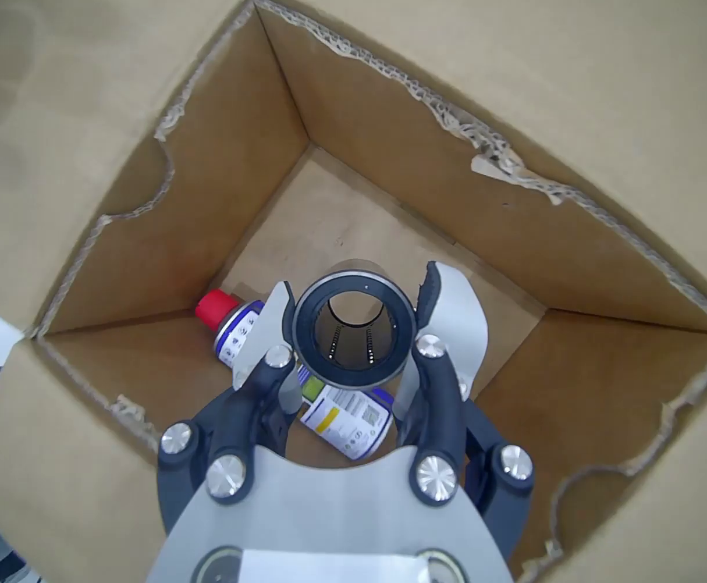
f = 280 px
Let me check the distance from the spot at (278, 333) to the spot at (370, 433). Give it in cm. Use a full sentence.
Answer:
A string stretched from the spot at (278, 333) to the spot at (370, 433) would measure 16.2 cm.
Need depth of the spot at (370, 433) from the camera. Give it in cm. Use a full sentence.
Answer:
From the lens, the spot at (370, 433) is about 21.8 cm away.
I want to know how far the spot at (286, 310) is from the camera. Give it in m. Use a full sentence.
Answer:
Looking through the camera, the spot at (286, 310) is about 0.103 m away.
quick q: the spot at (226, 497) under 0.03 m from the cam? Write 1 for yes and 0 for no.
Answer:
0
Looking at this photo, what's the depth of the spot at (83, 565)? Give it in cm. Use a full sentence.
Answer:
Looking through the camera, the spot at (83, 565) is about 13.0 cm away.
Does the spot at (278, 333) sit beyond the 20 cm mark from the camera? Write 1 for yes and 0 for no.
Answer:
0
